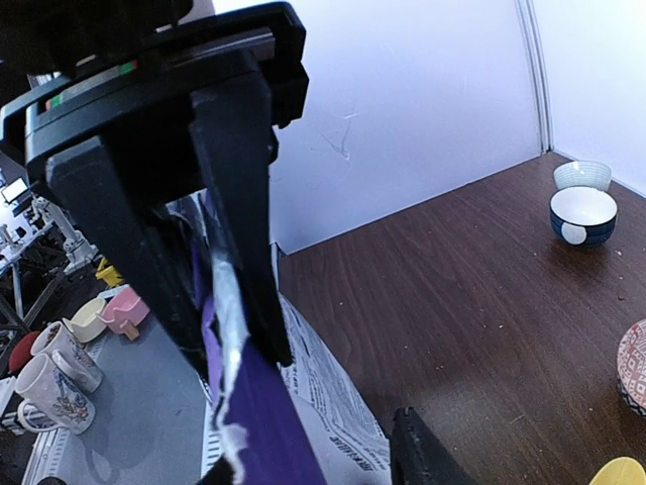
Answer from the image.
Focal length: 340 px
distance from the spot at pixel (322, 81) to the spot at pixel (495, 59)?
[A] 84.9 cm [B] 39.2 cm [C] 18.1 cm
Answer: B
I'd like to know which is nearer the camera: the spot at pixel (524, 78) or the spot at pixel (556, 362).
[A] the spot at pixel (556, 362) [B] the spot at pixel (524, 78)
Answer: A
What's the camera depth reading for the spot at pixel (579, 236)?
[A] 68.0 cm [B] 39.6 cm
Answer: B
